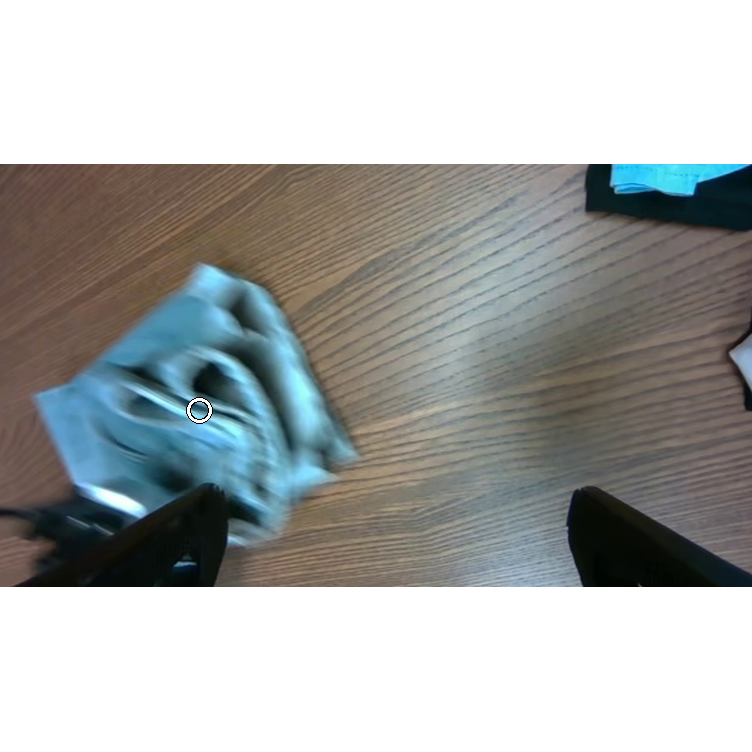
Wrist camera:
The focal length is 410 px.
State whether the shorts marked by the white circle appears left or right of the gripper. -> left
